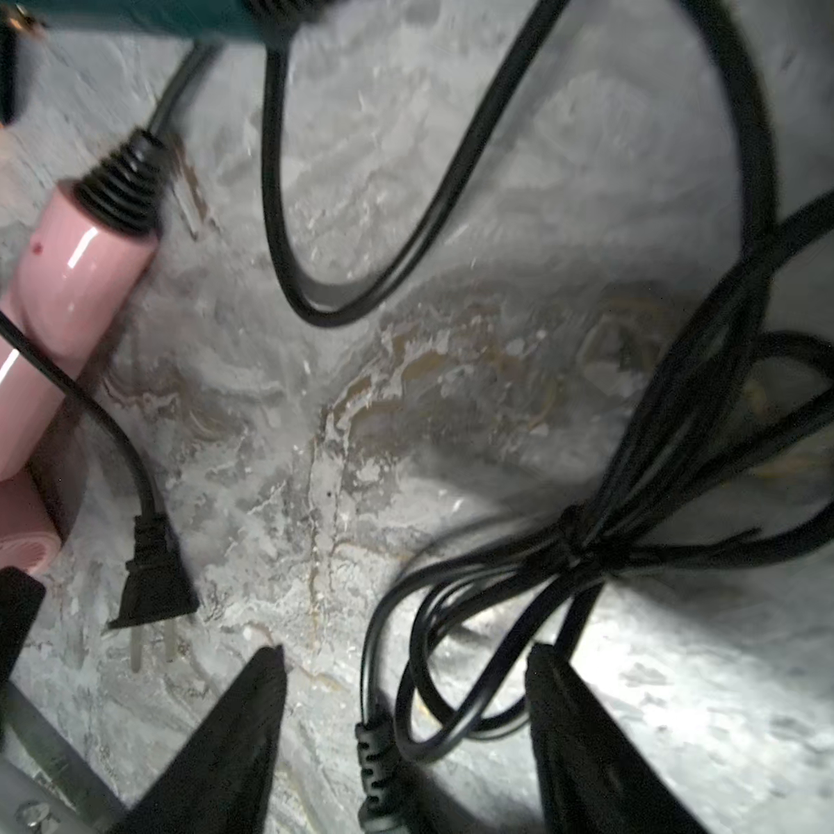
1. How far should the hand move laterally to line up with the black plug @ [159, 598]? Use centimetres. Leave out the unit. Count right as positive.
-9.5
2. How far must the end effector move forward until its tips are level with the black plug @ [159, 598]? Use centimetres. Leave out the unit.
6.4
